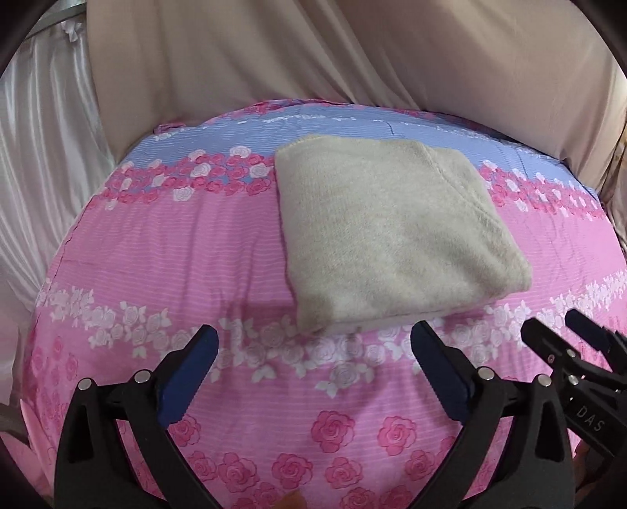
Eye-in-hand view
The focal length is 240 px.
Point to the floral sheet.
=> (176, 251)
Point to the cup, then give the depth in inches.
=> I can't tell, because I don't see any cup.
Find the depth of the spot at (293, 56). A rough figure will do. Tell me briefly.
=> Somewhere near 16 inches.
